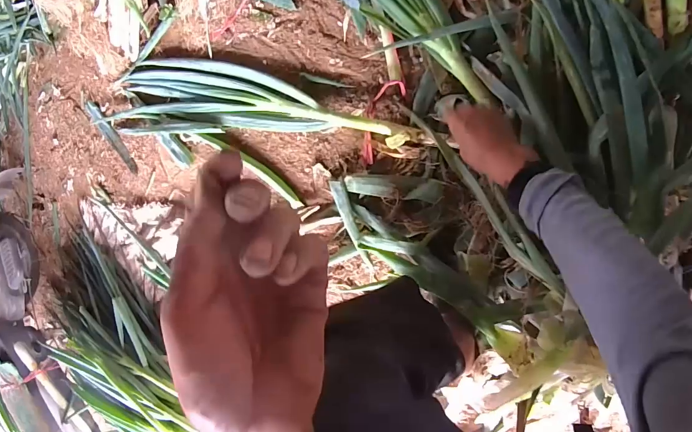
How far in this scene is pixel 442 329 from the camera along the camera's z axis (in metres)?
0.51

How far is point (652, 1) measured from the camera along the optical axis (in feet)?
1.23

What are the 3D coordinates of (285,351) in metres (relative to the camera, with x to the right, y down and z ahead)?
(-0.030, 0.065, 0.177)

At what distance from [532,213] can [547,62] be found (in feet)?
0.91

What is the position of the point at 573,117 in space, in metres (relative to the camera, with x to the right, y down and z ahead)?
(0.319, -0.153, 0.466)

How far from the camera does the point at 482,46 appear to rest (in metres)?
0.55

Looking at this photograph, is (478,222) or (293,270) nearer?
(293,270)

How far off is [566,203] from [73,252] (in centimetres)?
121.5

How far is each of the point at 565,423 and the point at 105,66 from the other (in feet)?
4.34

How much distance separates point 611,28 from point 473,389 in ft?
2.09

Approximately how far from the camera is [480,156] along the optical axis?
1.432 feet

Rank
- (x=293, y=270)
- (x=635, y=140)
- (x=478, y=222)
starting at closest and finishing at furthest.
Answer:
(x=293, y=270) → (x=635, y=140) → (x=478, y=222)

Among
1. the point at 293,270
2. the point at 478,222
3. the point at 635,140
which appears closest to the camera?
the point at 293,270

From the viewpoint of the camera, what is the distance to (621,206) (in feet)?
1.36

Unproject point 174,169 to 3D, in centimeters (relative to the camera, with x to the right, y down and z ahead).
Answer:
(-37.4, -11.1, 77.7)

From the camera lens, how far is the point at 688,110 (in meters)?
0.42

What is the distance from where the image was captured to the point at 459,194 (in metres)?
0.57

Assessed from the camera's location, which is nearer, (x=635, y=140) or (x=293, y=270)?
(x=293, y=270)

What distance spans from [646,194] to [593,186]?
7.6cm

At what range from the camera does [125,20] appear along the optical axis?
704 mm

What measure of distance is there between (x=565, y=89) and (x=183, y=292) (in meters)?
0.53

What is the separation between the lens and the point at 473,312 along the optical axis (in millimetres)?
537
